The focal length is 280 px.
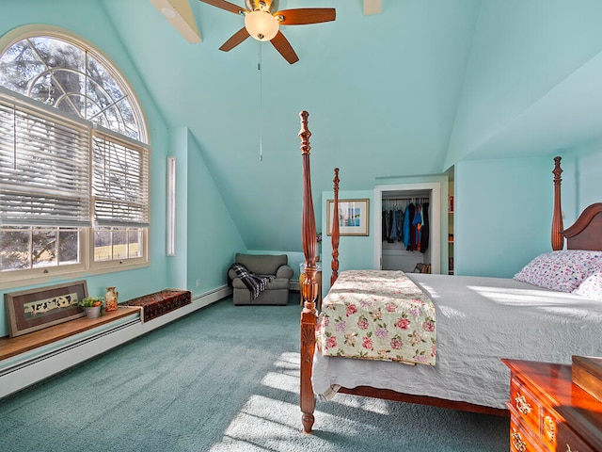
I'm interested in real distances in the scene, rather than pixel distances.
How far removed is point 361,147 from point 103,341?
356cm

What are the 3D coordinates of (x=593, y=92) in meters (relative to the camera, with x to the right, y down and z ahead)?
(1.82, -0.83, 1.74)

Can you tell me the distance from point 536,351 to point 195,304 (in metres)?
3.68

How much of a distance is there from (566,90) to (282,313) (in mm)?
3647

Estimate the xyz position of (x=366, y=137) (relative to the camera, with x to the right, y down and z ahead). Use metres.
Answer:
(0.85, -1.15, 3.64)

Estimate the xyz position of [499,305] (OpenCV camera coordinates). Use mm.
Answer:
(1183, 473, 1663)

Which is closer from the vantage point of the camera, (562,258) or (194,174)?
(562,258)

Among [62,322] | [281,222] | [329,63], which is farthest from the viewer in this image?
[281,222]

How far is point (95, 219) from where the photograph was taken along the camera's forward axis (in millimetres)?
2783

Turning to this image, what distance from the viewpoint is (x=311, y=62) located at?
9.70 ft

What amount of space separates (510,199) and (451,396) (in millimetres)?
2596

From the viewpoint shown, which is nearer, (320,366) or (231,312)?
(320,366)

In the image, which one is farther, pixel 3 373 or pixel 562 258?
pixel 562 258

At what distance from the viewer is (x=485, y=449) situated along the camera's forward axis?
1503mm

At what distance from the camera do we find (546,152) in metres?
2.92

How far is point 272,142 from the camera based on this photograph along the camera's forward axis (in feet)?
12.5

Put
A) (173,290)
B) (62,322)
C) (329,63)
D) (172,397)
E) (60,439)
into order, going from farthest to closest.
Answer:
(173,290) > (329,63) > (62,322) > (172,397) > (60,439)

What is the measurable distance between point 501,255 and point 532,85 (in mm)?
1994

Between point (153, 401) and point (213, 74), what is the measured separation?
3184 millimetres

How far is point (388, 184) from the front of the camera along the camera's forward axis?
4.24 metres

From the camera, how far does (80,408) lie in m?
1.84

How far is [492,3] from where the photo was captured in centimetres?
234

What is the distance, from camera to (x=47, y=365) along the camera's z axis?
2.09 m
